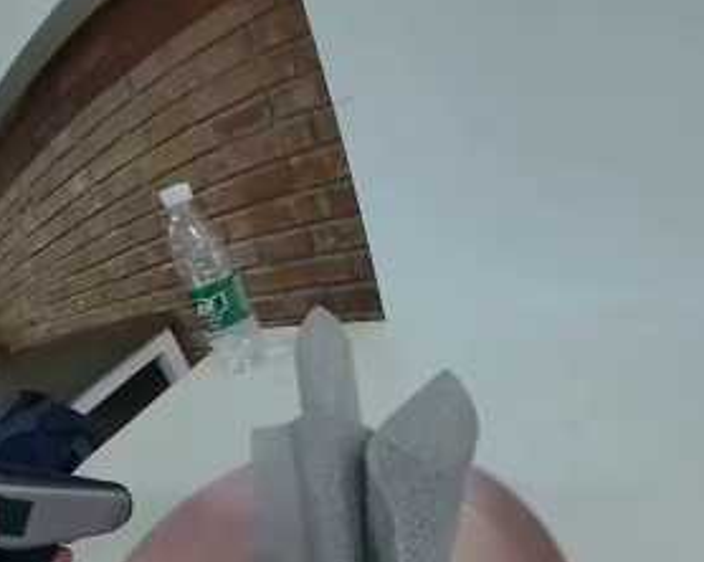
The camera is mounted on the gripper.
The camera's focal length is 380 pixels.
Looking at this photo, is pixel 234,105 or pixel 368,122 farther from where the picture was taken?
pixel 234,105

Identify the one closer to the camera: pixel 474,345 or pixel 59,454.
pixel 474,345

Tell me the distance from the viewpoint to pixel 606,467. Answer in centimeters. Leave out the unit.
19.2

